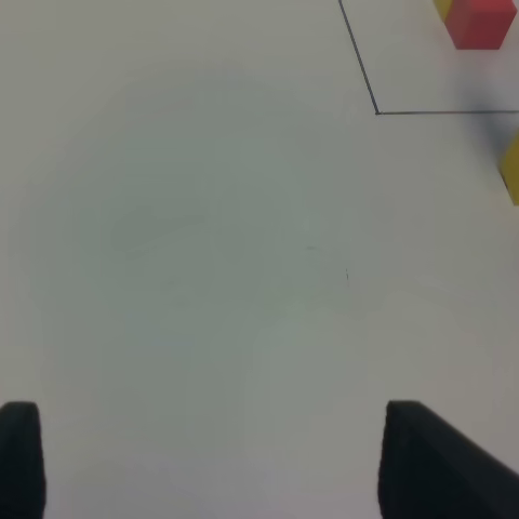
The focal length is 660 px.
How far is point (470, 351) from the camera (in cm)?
39.1
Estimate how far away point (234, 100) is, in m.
0.515
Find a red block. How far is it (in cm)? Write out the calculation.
Location: (477, 24)
Endpoints: (446, 24), (510, 24)
Size in pixels = 510 - 446 = 64 px
True size ≈ 5.2 cm
Depth = focal length * true size / size in pixels = 660 * 5.2 / 64 = 53.6 cm
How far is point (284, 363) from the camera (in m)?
0.382
